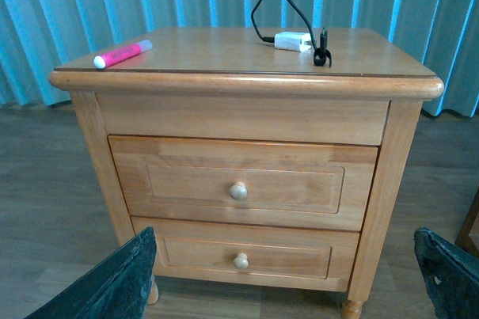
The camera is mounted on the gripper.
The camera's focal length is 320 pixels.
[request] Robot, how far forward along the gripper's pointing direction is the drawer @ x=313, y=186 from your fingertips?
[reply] 11.6 in more.
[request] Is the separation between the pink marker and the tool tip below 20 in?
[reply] Yes
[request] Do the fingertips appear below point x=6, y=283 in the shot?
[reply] No.
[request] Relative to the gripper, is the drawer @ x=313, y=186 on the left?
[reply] No
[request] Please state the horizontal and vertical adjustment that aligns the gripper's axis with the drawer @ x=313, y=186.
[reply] Go 3.0 in to the right and 7.1 in down.
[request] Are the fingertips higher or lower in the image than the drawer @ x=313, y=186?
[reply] The fingertips are lower in the image.
